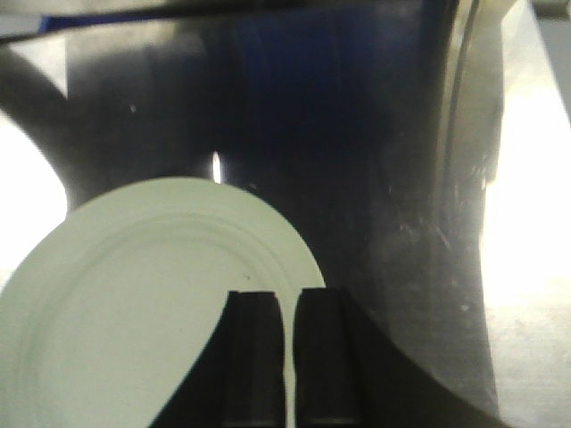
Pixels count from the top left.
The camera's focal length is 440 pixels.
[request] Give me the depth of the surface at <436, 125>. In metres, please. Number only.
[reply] 0.332
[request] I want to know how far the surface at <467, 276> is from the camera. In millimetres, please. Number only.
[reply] 279
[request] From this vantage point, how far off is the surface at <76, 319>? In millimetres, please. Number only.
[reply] 288
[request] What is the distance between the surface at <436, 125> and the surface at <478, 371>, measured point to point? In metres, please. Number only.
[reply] 0.172
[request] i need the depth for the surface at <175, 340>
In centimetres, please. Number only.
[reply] 27.3
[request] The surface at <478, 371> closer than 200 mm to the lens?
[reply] No.
